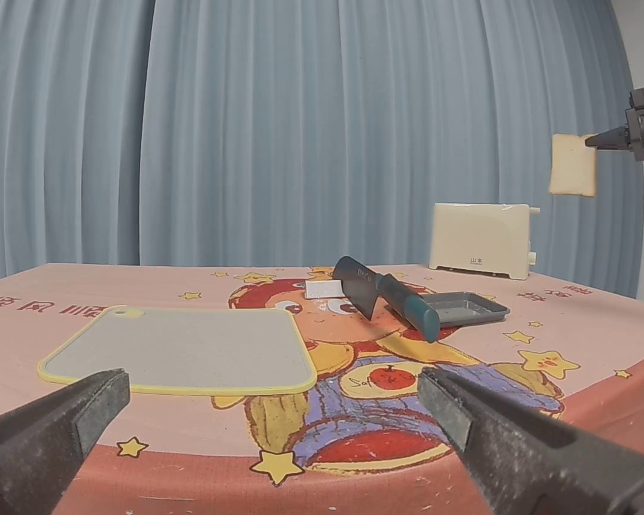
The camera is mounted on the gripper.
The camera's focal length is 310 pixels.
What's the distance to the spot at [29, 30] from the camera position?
Approximately 771 millimetres.

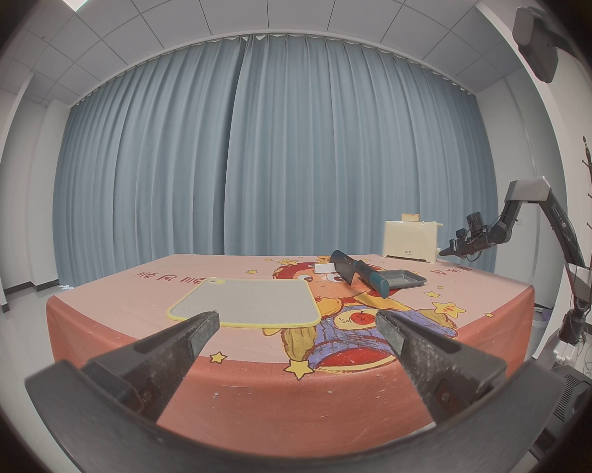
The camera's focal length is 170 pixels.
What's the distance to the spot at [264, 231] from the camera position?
Approximately 1217 millimetres.

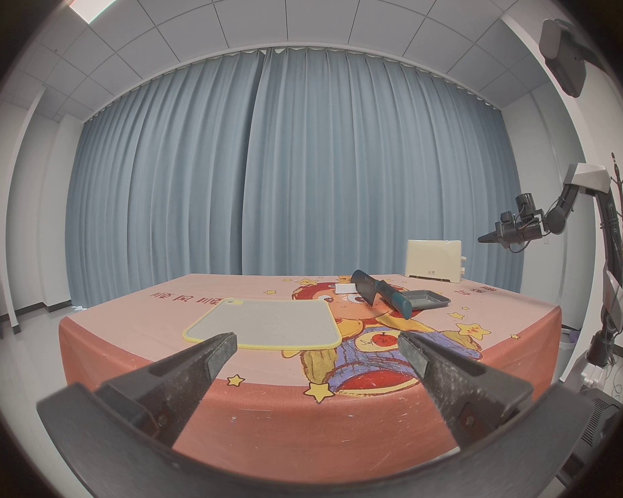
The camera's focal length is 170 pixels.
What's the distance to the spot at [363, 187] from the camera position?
Approximately 1207 millimetres.

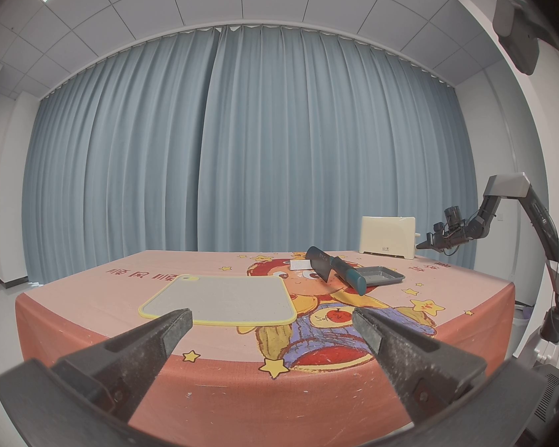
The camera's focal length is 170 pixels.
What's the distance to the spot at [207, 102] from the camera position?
Approximately 1081 millimetres.

